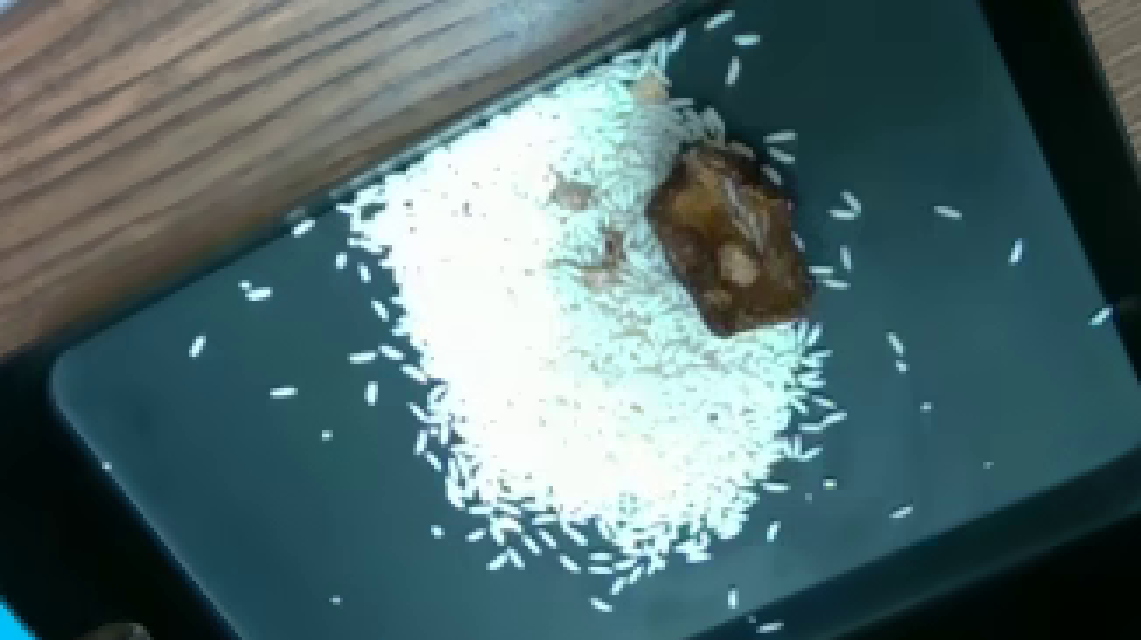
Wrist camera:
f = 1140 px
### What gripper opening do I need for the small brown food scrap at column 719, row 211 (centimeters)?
2.9 cm

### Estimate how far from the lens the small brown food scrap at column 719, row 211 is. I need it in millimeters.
249 mm

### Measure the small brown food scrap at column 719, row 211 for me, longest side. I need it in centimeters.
4.2 cm

